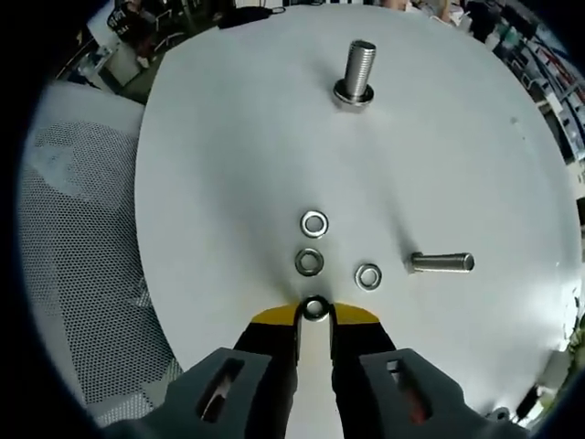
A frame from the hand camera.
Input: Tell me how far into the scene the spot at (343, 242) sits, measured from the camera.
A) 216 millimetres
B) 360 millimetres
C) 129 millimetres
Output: C)
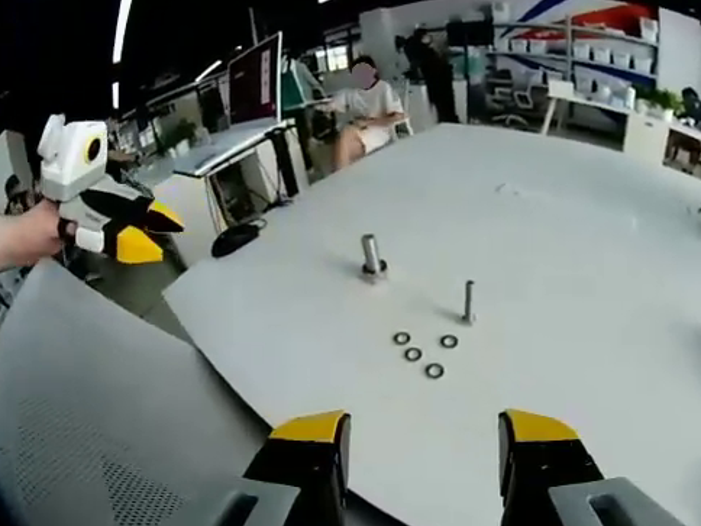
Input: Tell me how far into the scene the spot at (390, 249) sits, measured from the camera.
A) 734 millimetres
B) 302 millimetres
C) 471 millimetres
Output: C)
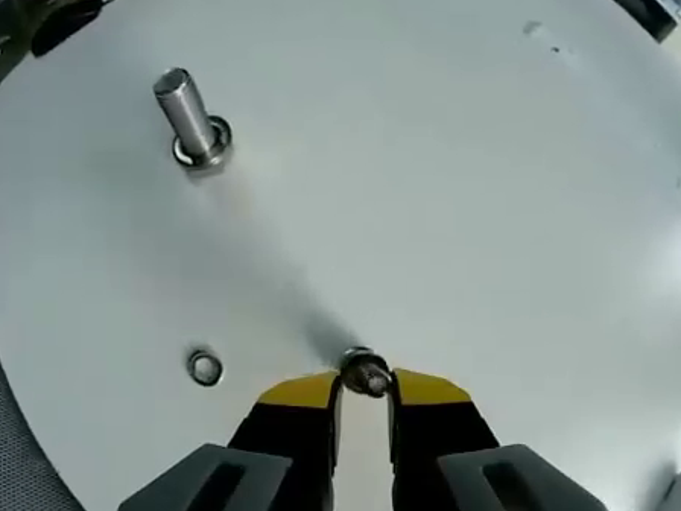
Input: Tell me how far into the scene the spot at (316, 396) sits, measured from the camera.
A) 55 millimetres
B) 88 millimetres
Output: B)
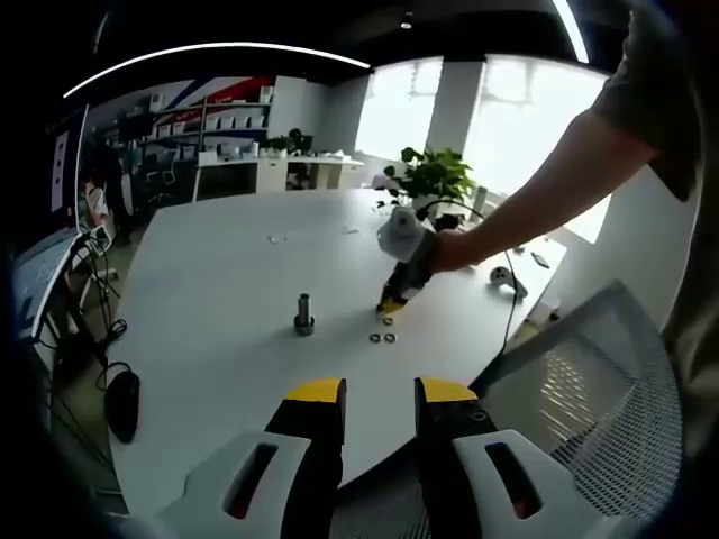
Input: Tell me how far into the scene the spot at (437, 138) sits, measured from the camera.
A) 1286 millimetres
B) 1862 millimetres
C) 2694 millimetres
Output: C)
